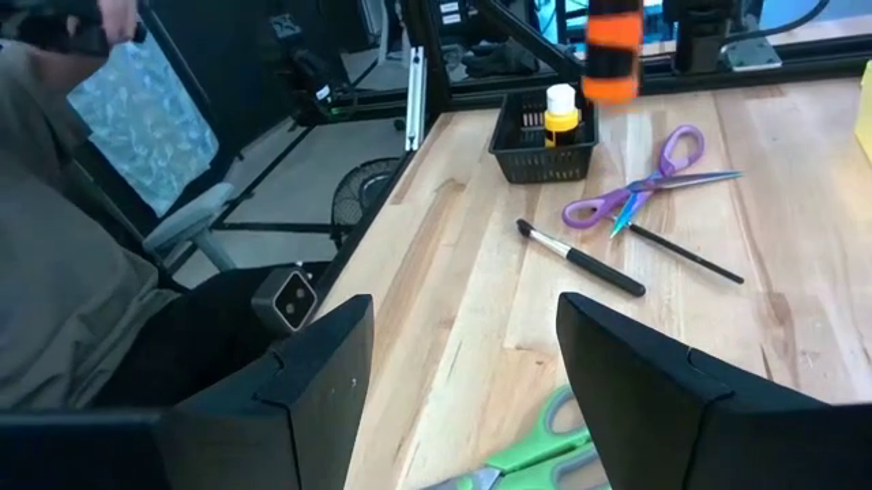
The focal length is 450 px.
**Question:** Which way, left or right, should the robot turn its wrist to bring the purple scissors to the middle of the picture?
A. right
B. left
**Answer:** A

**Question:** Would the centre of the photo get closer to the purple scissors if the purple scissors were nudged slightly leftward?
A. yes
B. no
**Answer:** A

